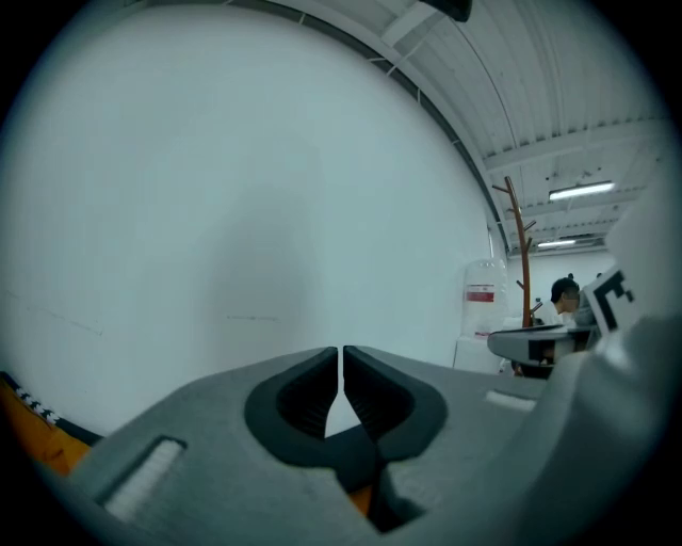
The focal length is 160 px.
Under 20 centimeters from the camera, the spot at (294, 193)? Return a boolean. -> False
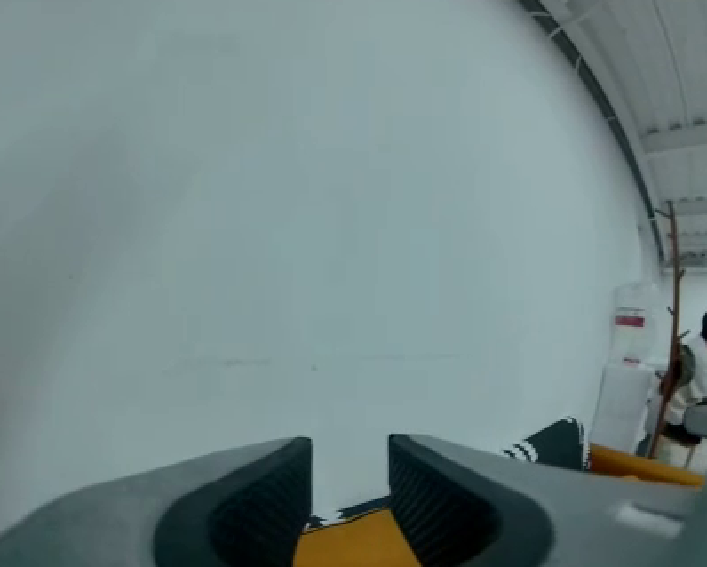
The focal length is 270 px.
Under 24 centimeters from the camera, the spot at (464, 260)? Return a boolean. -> False
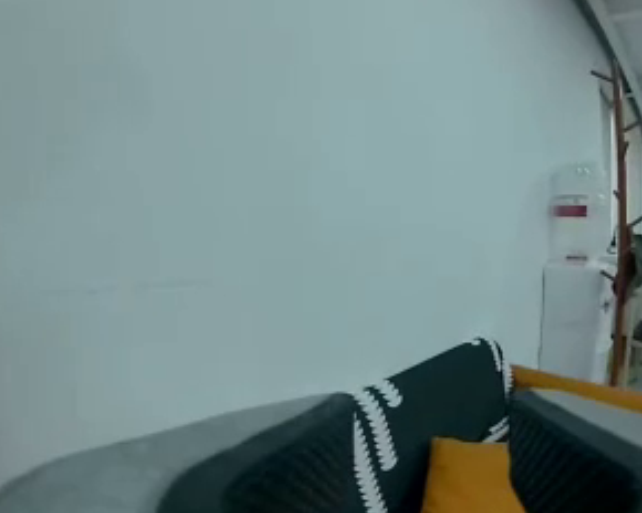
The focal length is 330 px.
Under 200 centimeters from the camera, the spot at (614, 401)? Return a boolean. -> True
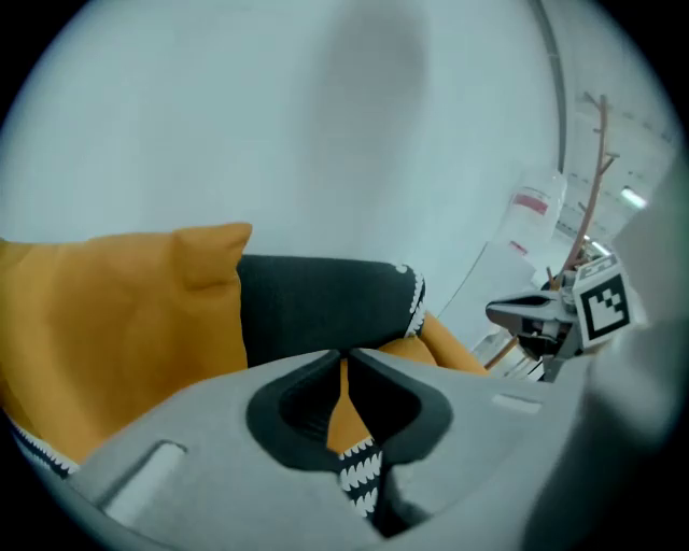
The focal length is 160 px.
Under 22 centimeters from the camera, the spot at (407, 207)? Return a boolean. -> False
